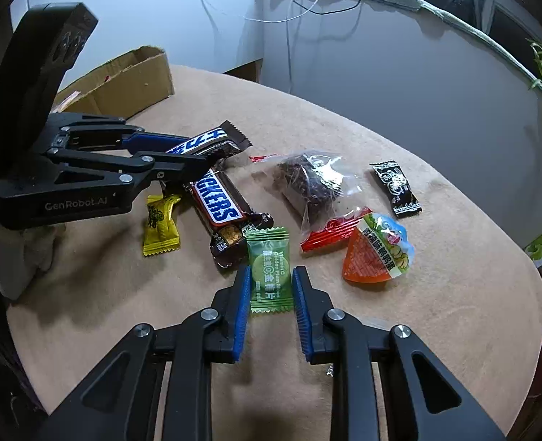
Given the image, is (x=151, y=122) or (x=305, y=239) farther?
(x=151, y=122)

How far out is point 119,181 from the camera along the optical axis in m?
0.082

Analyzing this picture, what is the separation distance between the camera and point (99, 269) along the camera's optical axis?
12.1 cm

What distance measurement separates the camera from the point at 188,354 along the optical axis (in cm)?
5.5

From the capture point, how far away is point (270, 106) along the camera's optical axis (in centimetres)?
21.1

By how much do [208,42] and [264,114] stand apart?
46.2 centimetres

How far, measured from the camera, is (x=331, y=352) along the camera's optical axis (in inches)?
2.47

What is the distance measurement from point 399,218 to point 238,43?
665 mm

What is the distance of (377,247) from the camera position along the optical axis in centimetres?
11.5

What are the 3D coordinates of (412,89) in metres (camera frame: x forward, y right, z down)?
(0.394, 0.348, -0.317)

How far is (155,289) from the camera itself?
0.387 ft

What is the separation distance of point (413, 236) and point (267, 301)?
111 mm

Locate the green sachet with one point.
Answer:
(270, 274)

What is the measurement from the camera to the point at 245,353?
10.2 cm

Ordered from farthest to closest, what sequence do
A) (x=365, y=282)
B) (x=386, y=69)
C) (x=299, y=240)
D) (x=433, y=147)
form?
(x=433, y=147) → (x=386, y=69) → (x=299, y=240) → (x=365, y=282)

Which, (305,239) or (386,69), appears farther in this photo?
(386,69)

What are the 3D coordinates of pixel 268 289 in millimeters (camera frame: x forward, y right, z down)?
(115, -1, 37)

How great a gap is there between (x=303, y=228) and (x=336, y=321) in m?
0.070
